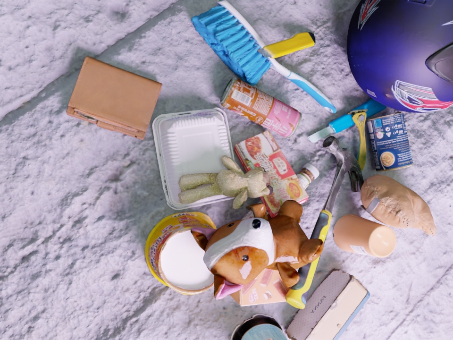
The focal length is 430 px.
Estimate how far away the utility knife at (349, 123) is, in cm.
88.7
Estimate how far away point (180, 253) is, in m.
0.679
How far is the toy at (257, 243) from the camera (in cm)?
67.3
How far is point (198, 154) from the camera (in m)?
0.736
